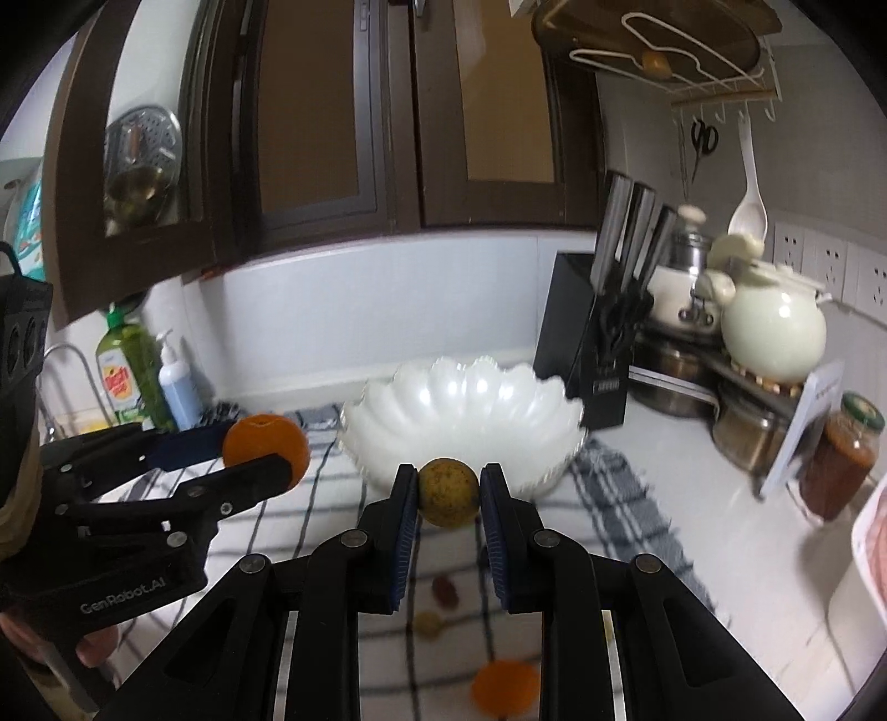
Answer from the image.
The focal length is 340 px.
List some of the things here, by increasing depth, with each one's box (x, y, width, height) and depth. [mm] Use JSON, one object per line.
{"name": "checkered cloth", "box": [111, 406, 600, 315], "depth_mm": 326}
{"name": "white ceramic pot", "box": [648, 266, 73, 73], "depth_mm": 402}
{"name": "black knife block", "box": [533, 253, 100, 177], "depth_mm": 421}
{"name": "stainless steel pot", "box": [630, 332, 88, 86], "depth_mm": 441}
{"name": "white scalloped bowl", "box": [339, 357, 247, 142], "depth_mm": 484}

